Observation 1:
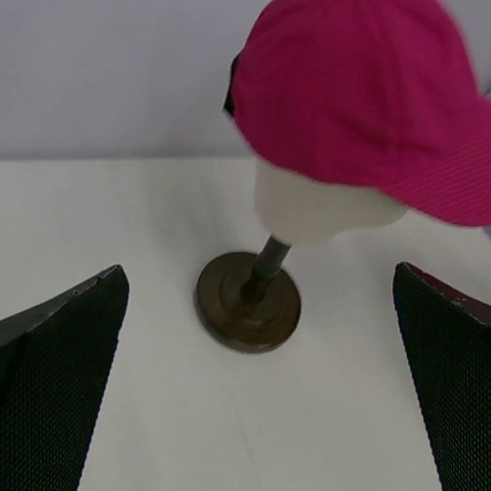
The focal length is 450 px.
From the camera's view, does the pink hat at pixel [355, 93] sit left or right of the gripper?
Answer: Right
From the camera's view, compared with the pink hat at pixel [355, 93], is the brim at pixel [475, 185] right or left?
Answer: Right
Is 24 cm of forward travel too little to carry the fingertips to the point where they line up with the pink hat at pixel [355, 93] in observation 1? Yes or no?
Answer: No
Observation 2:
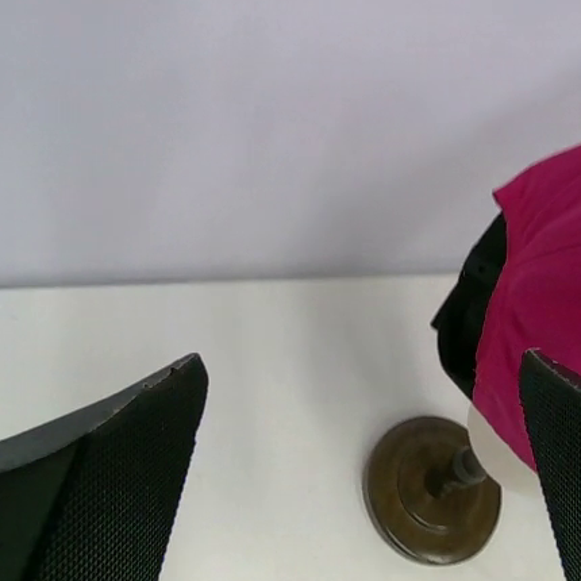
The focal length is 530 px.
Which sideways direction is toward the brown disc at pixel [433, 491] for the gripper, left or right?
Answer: Right
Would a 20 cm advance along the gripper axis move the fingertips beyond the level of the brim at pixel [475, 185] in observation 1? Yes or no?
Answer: Yes
